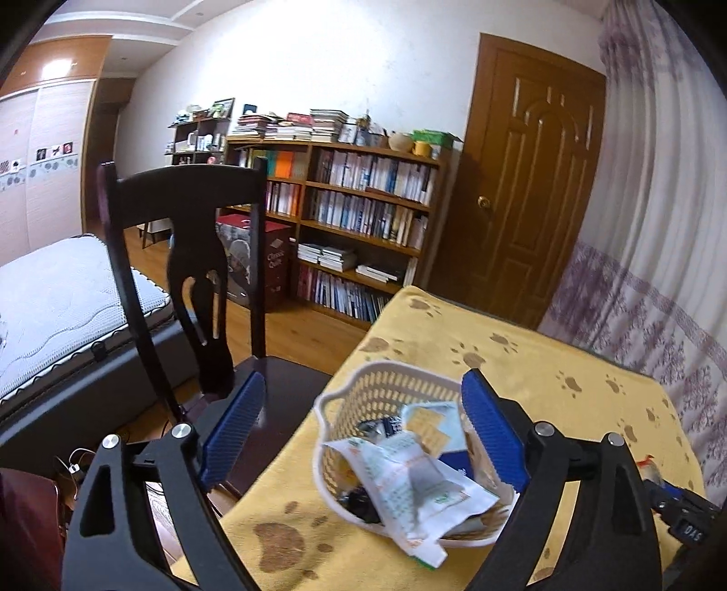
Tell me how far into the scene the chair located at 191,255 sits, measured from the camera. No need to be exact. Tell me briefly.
Approximately 0.5 metres.
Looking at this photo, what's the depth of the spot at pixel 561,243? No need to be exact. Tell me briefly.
1.4 metres or so.
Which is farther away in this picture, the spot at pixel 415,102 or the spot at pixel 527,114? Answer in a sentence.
The spot at pixel 415,102 is further.
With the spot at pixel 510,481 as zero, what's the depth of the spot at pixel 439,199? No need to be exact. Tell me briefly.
by 1.4 metres
